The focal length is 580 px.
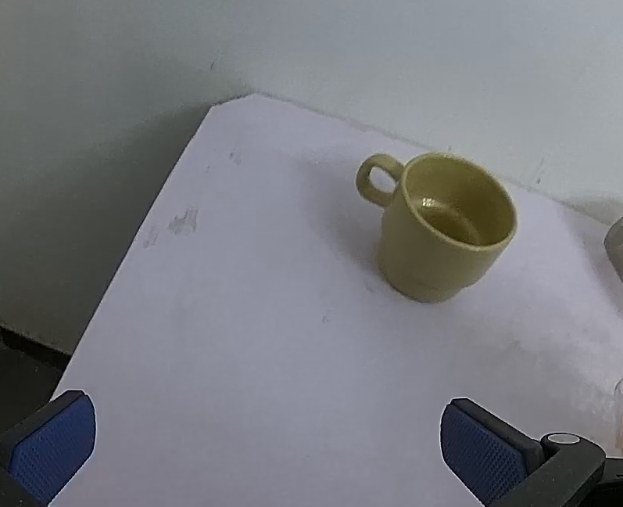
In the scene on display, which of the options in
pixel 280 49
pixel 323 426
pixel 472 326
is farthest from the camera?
pixel 280 49

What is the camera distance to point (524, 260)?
1.541 ft

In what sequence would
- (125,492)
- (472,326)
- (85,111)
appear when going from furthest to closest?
(85,111) → (472,326) → (125,492)

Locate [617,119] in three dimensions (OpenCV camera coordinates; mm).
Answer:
(263, -114, 446)

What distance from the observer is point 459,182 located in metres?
0.413

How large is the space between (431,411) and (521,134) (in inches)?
10.07

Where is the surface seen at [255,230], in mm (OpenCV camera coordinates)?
(-40, -16, 415)

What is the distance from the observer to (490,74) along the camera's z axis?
1.458ft

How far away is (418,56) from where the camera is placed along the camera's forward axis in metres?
0.446

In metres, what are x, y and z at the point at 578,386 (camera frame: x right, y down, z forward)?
(0.204, 0.100, 0.406)

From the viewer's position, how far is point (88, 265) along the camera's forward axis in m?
0.721

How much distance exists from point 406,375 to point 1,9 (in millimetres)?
463

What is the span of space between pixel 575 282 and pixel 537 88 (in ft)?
0.548

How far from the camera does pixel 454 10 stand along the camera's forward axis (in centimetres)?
40.9

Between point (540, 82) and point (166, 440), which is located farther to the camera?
point (540, 82)

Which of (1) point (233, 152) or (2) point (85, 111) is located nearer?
(1) point (233, 152)

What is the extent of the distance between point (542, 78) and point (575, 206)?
0.482 feet

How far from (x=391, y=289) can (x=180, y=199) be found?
16.3 centimetres

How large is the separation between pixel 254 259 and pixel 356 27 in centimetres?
19.9

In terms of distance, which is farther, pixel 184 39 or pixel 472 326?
pixel 184 39

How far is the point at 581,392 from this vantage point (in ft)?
1.321

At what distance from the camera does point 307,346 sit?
1.211ft

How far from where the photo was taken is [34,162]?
0.596 m
